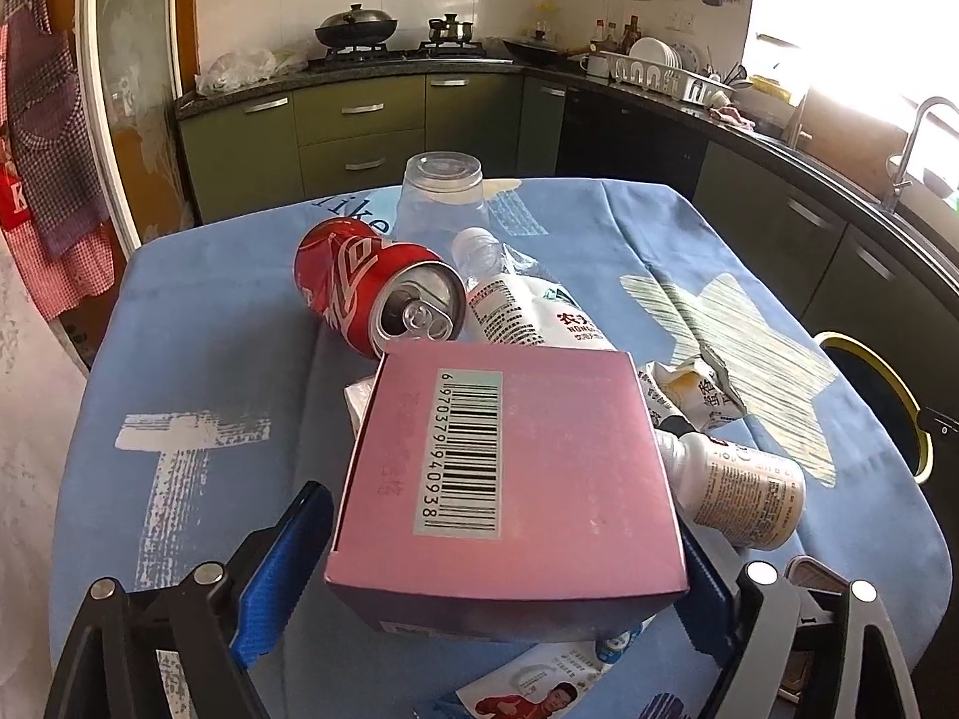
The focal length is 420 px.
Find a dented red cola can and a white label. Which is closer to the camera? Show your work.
Dented red cola can: at (375, 287), depth ≈ 17.3 cm
White label: at (461, 464), depth ≈ 9.3 cm
Compare the depths: 9.3 < 17.3
Closer: white label
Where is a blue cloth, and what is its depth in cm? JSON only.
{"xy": [213, 352], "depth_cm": 23.6}
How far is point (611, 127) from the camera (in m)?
1.02
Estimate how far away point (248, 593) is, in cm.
6.4
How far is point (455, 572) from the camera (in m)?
0.07
